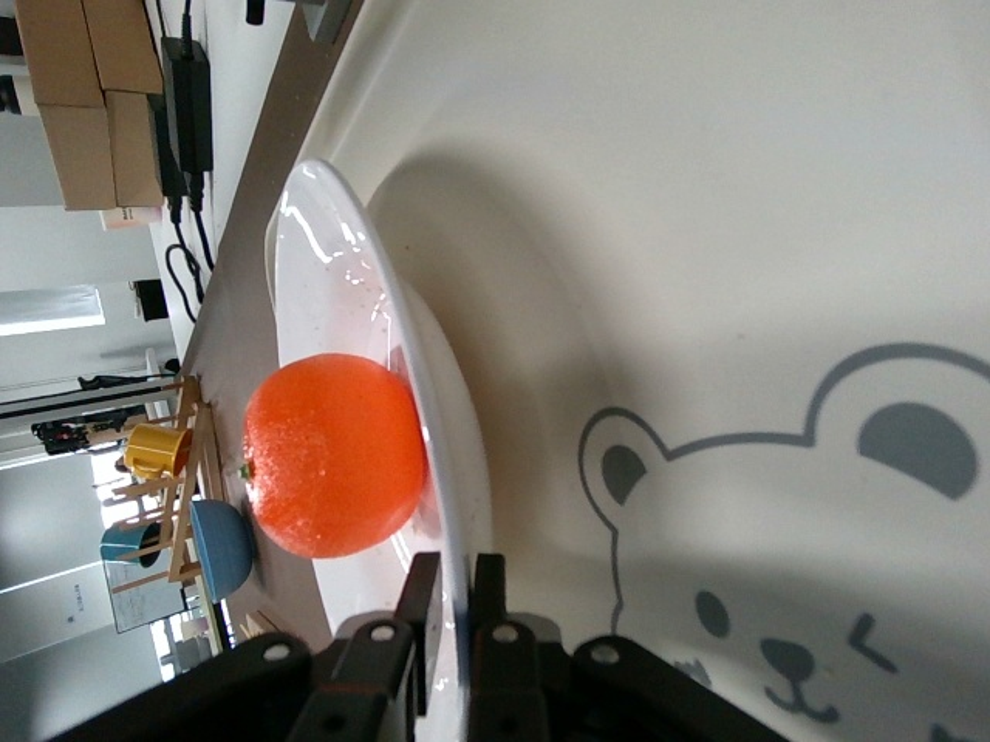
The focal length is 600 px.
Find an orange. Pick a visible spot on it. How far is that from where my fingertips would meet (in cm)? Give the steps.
Where the fingertips would meet: at (459, 591), depth ≈ 16.4 cm
Orange: at (334, 456), depth ≈ 18.9 cm
Forward = object depth - fingertip depth = 18.9 - 16.4 = 2.5 cm
Right of the fingertips ≈ -4.1 cm
Down from the fingertips ≈ -3.3 cm
Distance = √(forward² + right² + down²) = √(2.5² + (-4.1)² + (-3.3)²) = 5.8 cm
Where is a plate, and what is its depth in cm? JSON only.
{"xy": [342, 300], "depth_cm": 24.3}
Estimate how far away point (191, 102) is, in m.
0.525
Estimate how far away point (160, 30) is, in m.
0.658
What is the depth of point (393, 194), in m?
0.238
